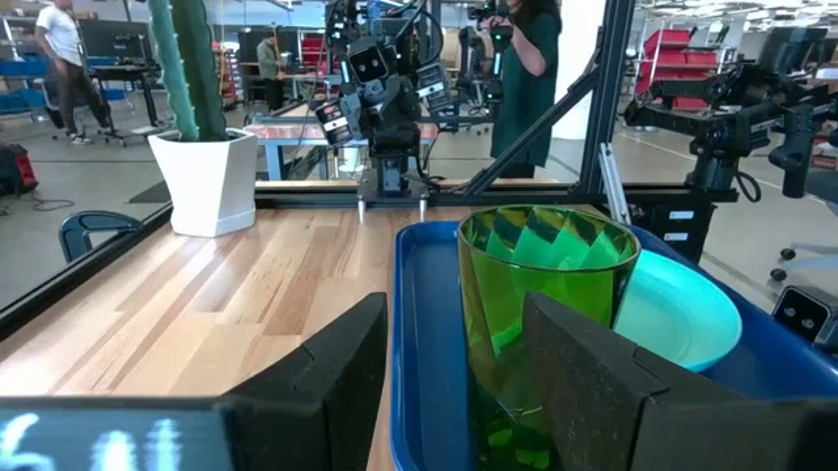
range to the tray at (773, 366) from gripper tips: 39.1 cm
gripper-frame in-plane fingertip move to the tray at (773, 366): right: 28.8 cm, then down: 16.9 cm
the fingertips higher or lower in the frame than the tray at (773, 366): higher
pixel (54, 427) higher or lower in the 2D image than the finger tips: lower
